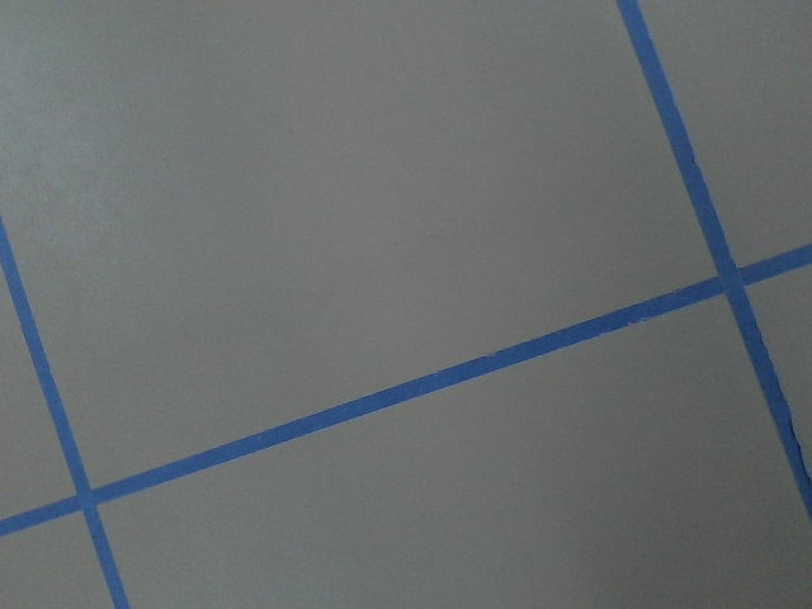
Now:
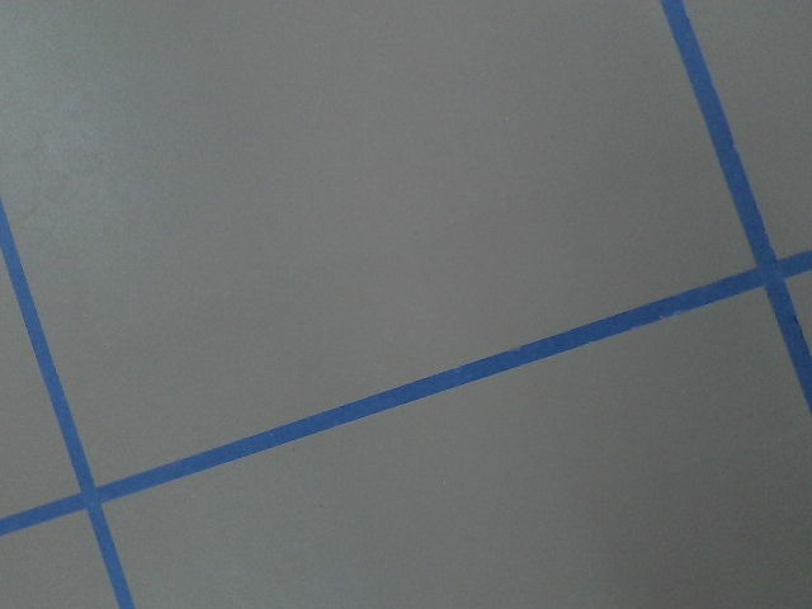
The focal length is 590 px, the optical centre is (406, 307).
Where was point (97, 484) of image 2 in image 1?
[92, 486]
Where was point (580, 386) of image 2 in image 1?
[553, 389]
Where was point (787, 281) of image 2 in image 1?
[746, 288]
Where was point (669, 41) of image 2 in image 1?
[634, 63]
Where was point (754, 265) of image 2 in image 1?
[715, 274]
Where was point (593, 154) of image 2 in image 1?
[563, 169]
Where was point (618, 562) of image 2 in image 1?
[591, 557]
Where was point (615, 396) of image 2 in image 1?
[587, 398]
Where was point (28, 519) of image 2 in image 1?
[26, 521]
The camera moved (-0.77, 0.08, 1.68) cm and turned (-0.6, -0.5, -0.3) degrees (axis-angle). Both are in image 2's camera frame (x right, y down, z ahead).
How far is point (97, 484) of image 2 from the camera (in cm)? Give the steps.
In image 1: (92, 486)
Lens distortion: small
Corrected for the turn = (92, 486) rotated by (0.6, 0.5, 0.3) degrees = (99, 477)
Shift in y = 477 - 484 = -7 px, too small to triangulate
Estimated depth ≈ 35.9 cm
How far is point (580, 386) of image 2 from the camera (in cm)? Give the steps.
In image 1: (553, 389)
Lens distortion: small
Corrected for the turn = (553, 389) rotated by (0.6, 0.5, 0.3) degrees = (558, 384)
Shift in x = 558 - 580 = -22 px
Pixels from centre = 558 - 406 = 152 px
Depth = (focal length × move right - pixels from centre × move ahead) / shift = (590 × (-0.77) - 152 × 1.68) / (-22) = (-454.3 - 255.36) / (-22) = -709.66 / (-22) = 32.3 cm
